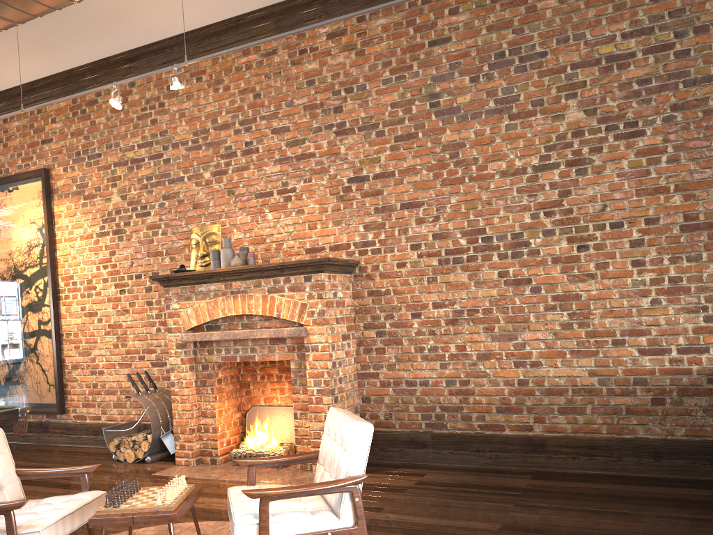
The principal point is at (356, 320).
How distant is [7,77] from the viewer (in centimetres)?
720

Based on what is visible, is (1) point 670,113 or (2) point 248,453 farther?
(2) point 248,453

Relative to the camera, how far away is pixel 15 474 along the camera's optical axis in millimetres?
3705

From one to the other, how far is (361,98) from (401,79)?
42 centimetres

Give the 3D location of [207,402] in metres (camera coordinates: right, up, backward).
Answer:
(-1.47, -0.81, -6.08)

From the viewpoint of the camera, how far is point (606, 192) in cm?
488

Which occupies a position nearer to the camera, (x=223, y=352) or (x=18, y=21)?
(x=18, y=21)

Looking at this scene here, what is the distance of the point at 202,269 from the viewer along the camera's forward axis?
6506 millimetres

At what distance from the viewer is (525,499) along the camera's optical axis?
4.44m

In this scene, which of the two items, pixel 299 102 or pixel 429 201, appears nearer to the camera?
pixel 429 201

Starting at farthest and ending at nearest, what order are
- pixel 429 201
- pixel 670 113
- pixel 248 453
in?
1. pixel 248 453
2. pixel 429 201
3. pixel 670 113

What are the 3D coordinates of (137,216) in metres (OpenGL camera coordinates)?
(-2.47, 1.17, -6.97)

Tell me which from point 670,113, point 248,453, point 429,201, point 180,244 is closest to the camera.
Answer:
point 670,113

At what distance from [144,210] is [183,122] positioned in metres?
1.06

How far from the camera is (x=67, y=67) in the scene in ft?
23.0

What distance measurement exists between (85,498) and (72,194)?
196 inches

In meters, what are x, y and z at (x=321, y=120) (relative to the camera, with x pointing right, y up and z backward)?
(-0.34, 1.91, -5.93)

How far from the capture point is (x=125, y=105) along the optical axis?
22.9 feet

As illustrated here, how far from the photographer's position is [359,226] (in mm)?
5801

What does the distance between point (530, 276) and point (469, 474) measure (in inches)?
68.1

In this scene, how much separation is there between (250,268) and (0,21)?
8.51ft

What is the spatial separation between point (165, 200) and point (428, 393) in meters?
3.60

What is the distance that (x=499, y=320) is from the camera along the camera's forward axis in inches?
207
